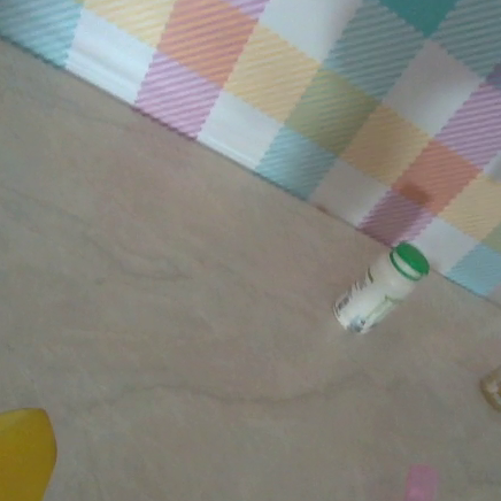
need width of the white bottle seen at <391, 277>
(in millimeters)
44
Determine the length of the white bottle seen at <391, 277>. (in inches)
4.4
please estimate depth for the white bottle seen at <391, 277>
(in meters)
0.444
